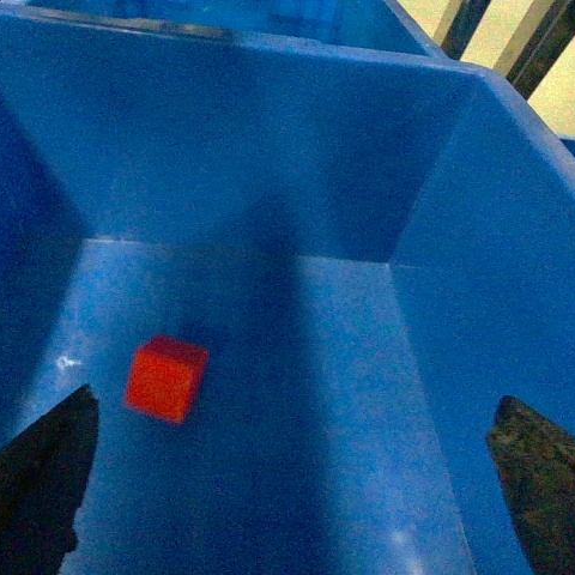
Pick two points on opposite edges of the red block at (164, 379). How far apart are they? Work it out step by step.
Physical span ~ 4.6 cm
Edges: (153, 415), (177, 340)
Span in pixels = sqrt((177 - 153)**2 + (415 - 340)**2) = 79 px
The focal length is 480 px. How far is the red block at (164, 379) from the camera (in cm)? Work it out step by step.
Distance from the camera = focal length * physical span / span in pixels = 480 * 4.6 / 79 = 27.9 cm
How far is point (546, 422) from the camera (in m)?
0.091
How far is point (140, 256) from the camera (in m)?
0.391
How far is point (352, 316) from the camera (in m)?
0.378
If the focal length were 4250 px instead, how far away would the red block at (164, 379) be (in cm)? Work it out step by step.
Distance from the camera = focal length * physical span / span in pixels = 4250 * 4.6 / 79 = 247.5 cm
